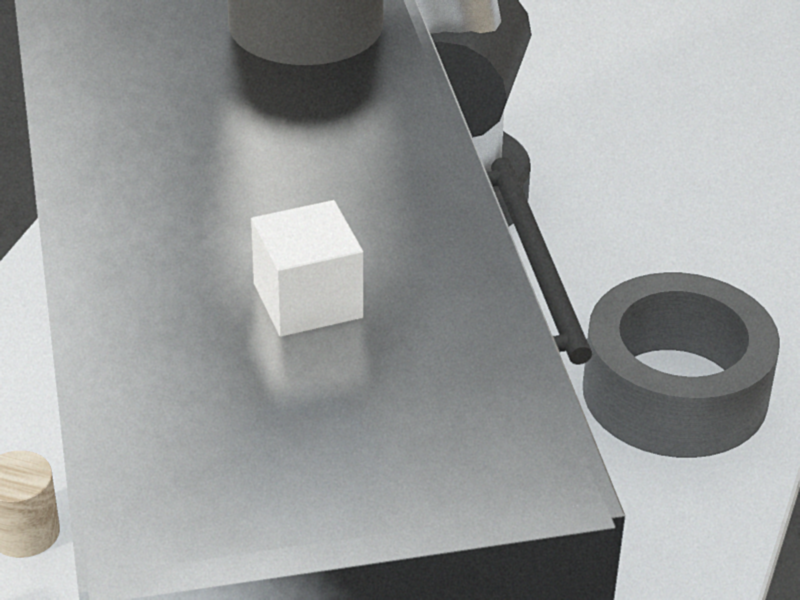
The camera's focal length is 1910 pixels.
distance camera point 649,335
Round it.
117 cm
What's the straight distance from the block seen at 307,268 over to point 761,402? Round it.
45 cm
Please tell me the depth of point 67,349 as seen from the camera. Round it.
75 cm
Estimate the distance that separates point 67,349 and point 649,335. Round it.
51 cm
